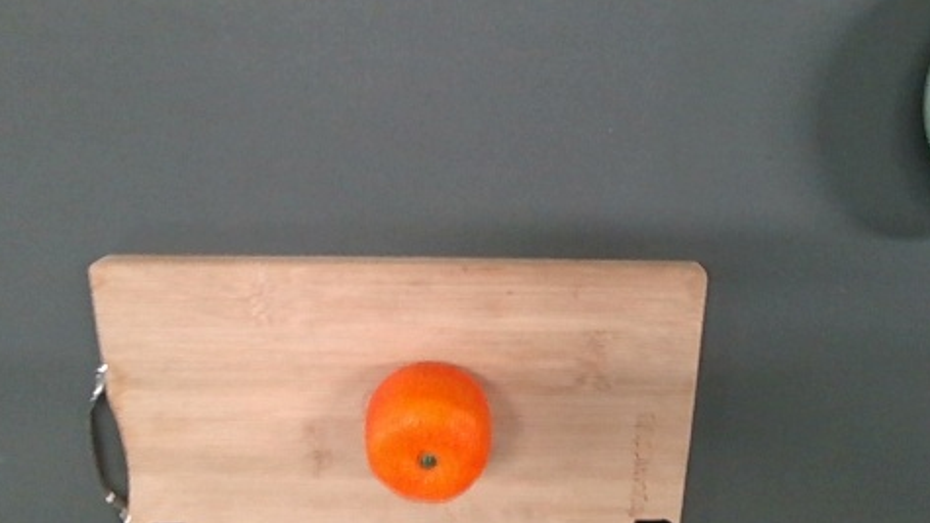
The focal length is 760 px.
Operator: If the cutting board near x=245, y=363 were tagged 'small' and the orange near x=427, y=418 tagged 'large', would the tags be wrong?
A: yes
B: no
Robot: A
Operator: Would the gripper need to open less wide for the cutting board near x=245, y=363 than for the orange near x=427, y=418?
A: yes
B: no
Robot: B
